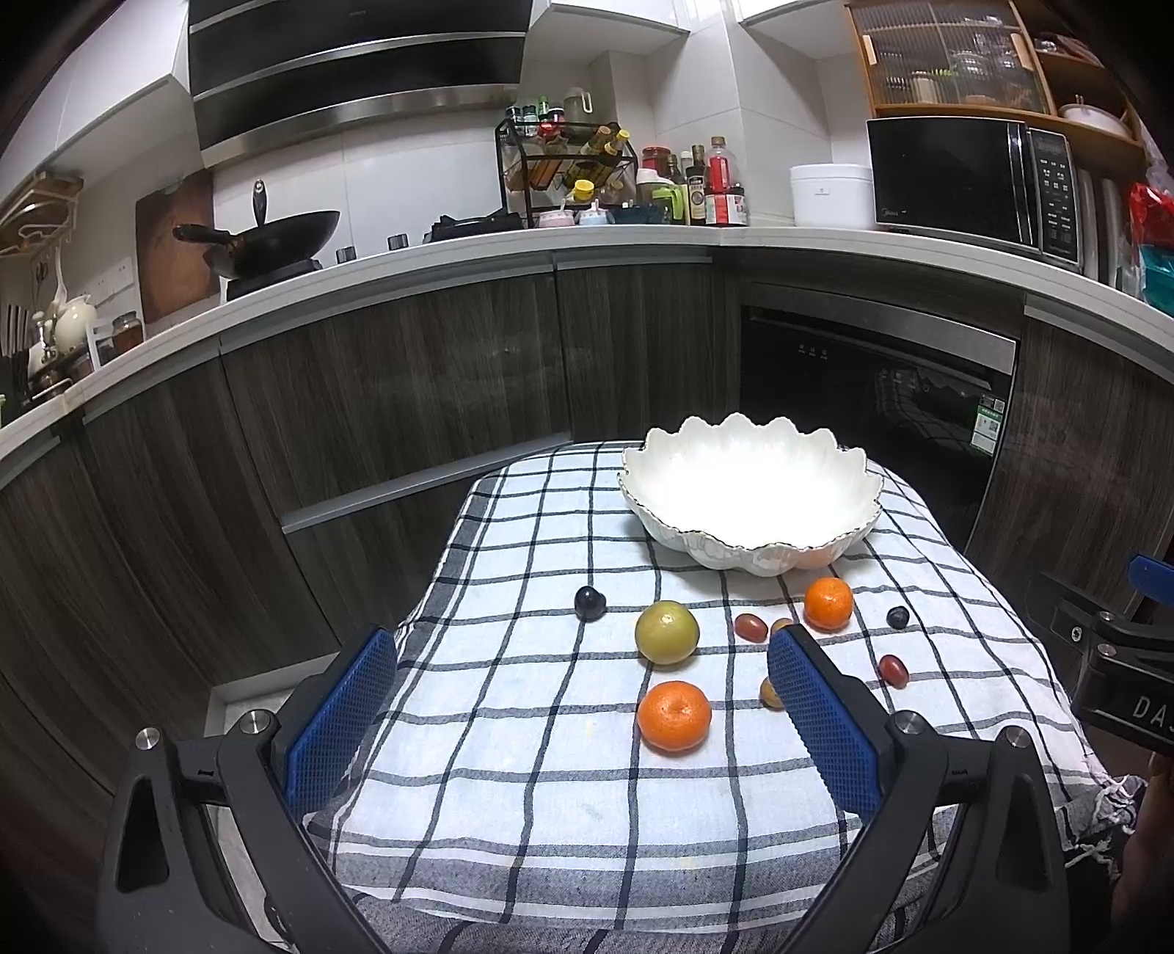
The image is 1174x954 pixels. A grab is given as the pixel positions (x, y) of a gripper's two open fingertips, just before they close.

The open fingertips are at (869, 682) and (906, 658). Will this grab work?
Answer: Yes

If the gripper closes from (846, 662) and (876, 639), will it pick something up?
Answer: No

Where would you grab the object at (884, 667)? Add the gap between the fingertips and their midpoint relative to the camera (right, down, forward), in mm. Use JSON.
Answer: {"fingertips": [[869, 649], [917, 699]], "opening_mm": 63, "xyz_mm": [240, 134, 267]}

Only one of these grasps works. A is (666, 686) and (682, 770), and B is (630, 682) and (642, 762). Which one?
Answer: A

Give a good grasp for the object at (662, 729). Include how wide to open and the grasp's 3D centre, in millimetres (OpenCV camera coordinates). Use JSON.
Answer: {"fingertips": [[621, 721], [724, 729]], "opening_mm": 69, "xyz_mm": [60, 148, 264]}

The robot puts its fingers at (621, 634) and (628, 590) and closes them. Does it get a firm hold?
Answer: No

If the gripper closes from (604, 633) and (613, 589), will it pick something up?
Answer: No

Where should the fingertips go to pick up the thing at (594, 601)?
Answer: [[552, 609], [629, 608]]

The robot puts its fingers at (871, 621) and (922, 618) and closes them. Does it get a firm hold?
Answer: Yes

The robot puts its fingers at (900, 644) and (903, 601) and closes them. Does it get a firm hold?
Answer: Yes

